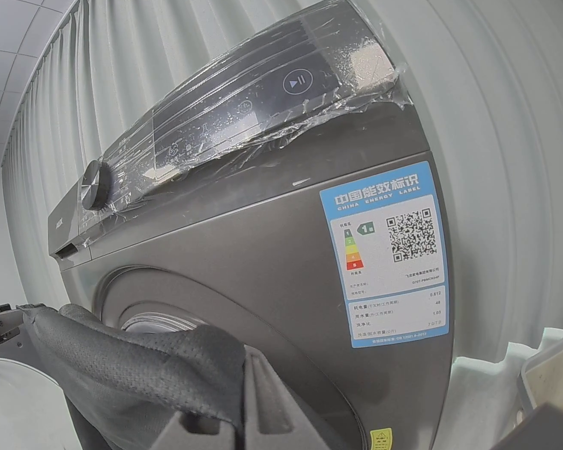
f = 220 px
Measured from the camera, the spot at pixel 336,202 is 13.5cm away.
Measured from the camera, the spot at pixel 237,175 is 14.8cm away.
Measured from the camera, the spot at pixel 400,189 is 12.4cm away.
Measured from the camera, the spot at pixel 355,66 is 11.1cm away.
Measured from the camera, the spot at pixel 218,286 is 17.3cm away.
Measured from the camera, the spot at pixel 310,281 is 14.8cm away.
